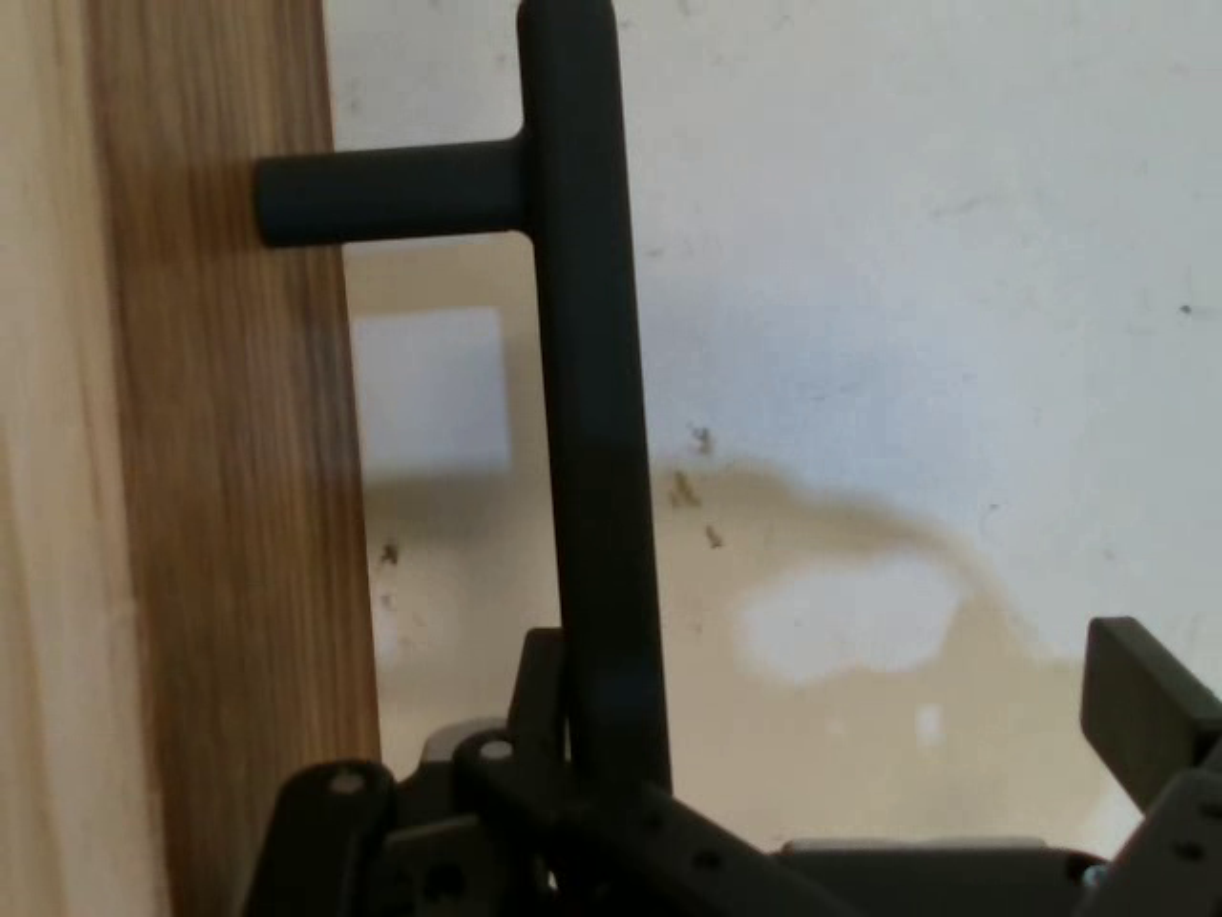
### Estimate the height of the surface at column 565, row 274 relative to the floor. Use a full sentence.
The surface at column 565, row 274 is 3.5 inches above the floor.

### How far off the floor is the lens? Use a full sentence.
The lens's height over the floor is 9.5 inches.

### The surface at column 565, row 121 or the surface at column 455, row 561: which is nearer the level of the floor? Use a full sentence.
The one that's lower is the surface at column 455, row 561.

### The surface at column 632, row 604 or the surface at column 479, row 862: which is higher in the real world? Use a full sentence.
Of the surface at column 632, row 604 and the surface at column 479, row 862, the surface at column 479, row 862 is higher.

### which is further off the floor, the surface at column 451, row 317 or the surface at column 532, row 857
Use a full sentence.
Of the surface at column 451, row 317 and the surface at column 532, row 857, the surface at column 532, row 857 is higher.

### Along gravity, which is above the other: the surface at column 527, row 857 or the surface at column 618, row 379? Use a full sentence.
The one that's higher is the surface at column 527, row 857.

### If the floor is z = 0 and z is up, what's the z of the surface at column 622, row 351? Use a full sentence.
Relative to the floor, the height of the surface at column 622, row 351 is 3.4 inches.

